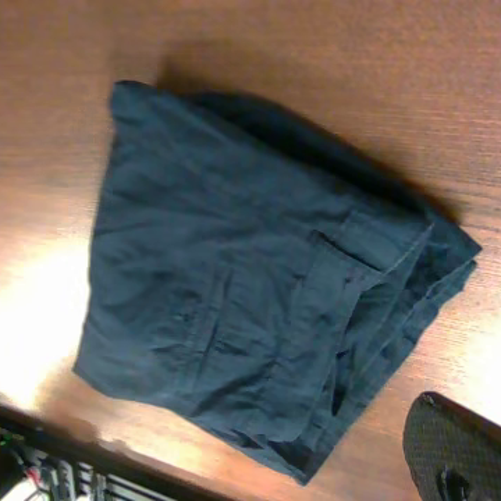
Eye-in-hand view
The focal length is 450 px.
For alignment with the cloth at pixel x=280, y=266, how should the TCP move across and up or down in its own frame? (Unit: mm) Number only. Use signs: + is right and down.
(57, 73)
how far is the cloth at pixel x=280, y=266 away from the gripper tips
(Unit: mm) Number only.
235
